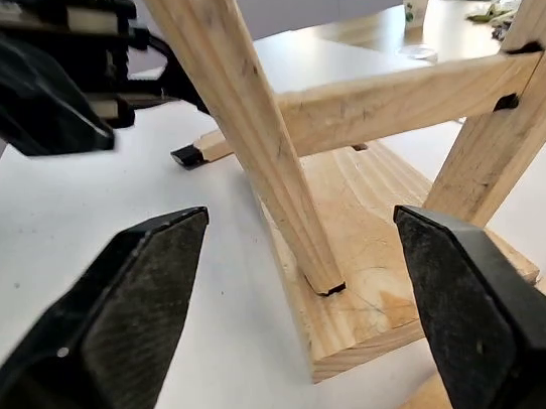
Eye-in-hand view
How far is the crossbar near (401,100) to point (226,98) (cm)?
I get 5.9 cm.
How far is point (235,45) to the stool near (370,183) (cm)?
I get 18.8 cm.
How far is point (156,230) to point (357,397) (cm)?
I get 13.0 cm.
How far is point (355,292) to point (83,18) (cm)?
I get 18.4 cm.
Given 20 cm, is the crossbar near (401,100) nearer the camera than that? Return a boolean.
true
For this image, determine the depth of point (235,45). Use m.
The camera is 0.080 m from point (235,45).
